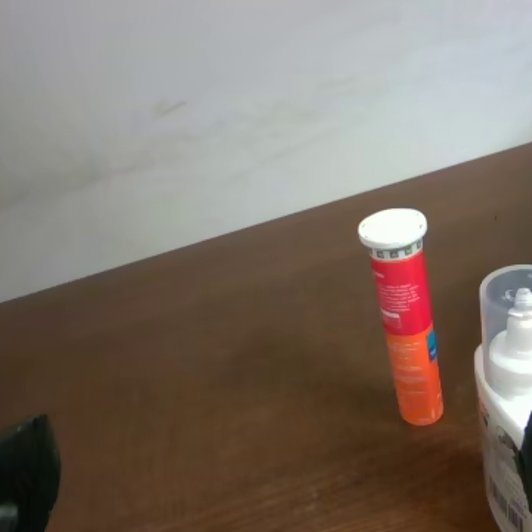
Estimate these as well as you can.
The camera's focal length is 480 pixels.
If the white bottle at (520, 356) were nudged slightly rightward in the image, would it get farther sideways from the white cap at (392, 228)?
A) yes
B) no
=> A
Counting pixel rows from the top of the image, which of the white cap at (392, 228) or the white bottle at (520, 356) has the lower row index?
A) the white bottle
B) the white cap
=> B
Dragging the white cap at (392, 228) to the left in the image: away from the centre or toward the centre?
A) toward the centre
B) away from the centre
=> A
